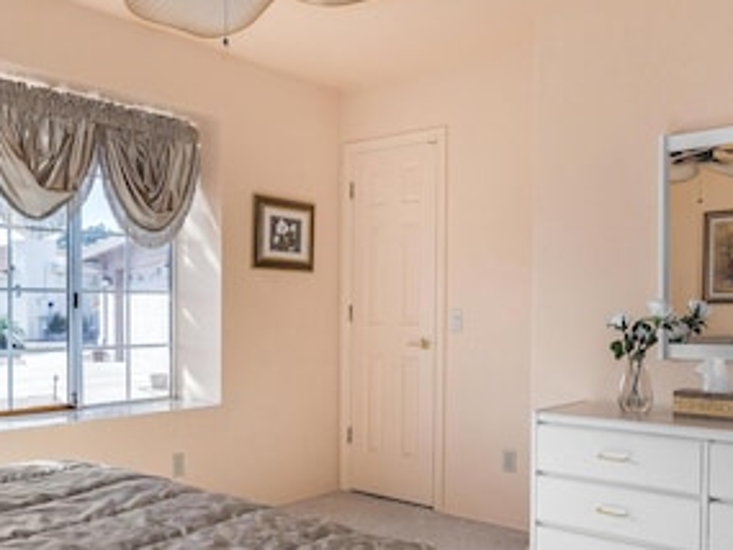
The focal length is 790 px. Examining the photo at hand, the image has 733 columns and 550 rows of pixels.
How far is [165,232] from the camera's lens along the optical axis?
399 centimetres

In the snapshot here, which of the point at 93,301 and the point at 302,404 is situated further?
the point at 302,404

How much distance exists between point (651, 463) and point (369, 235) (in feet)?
7.95

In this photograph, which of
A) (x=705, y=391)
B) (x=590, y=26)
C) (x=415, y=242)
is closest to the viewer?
(x=705, y=391)

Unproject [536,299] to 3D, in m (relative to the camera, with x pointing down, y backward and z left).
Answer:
(0.12, -3.70, -0.78)

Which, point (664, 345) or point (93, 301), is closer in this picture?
point (664, 345)

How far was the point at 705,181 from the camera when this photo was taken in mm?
3201

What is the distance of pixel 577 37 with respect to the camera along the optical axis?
3608 mm

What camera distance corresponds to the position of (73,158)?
11.8 feet

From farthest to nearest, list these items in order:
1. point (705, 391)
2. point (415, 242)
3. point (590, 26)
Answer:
point (415, 242)
point (590, 26)
point (705, 391)

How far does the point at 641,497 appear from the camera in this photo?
9.12 ft

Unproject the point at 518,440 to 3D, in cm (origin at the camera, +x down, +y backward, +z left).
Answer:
(88, -414, -79)

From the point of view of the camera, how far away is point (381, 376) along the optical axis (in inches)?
186

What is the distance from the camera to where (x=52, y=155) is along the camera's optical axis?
3535 millimetres

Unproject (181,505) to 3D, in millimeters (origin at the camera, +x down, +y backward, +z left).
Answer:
(565, -1889, 454)

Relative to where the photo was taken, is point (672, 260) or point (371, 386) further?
point (371, 386)

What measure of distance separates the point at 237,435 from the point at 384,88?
2191mm

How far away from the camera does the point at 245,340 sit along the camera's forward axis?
431cm

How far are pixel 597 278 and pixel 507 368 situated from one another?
2.89ft

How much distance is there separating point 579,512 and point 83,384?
2.40m

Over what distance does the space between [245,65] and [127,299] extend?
1.42 metres

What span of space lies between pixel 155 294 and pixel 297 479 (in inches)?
53.7

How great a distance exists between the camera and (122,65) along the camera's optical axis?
12.4ft
